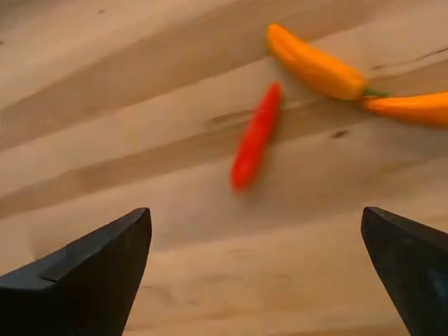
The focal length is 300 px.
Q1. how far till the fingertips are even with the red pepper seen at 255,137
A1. Still 0.05 m.

